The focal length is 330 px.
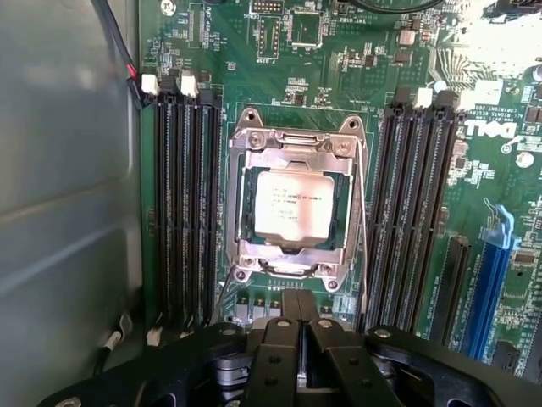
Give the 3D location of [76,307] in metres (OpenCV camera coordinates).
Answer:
(-0.092, 0.048, 0.157)

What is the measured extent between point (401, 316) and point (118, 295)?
172 millimetres

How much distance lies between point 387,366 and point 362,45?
0.151m

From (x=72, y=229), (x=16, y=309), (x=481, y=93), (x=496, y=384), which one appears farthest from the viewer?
(x=481, y=93)

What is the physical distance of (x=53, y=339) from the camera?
0.144 meters

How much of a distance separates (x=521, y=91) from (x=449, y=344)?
0.498ft

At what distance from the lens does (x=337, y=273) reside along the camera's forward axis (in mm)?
200

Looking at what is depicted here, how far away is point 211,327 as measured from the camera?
0.104m

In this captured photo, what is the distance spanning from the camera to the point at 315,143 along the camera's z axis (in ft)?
0.590

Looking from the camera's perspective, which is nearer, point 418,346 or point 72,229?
point 418,346

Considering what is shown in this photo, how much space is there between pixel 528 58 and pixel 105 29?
209 mm

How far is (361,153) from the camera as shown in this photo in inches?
7.17

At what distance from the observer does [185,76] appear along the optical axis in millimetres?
165

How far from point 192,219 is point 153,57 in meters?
0.093

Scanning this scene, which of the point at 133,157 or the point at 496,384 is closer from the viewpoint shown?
the point at 496,384

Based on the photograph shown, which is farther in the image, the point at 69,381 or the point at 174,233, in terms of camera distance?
the point at 174,233

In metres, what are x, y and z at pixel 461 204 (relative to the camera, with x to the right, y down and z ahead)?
(0.108, -0.001, 0.187)

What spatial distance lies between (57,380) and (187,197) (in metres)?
0.108

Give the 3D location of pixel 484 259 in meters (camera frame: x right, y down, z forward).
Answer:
(0.125, 0.030, 0.192)

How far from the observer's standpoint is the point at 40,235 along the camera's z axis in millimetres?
126

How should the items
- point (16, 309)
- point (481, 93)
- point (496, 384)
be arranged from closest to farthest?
point (496, 384) → point (16, 309) → point (481, 93)

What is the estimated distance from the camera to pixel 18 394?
128 millimetres

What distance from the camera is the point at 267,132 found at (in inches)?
7.16
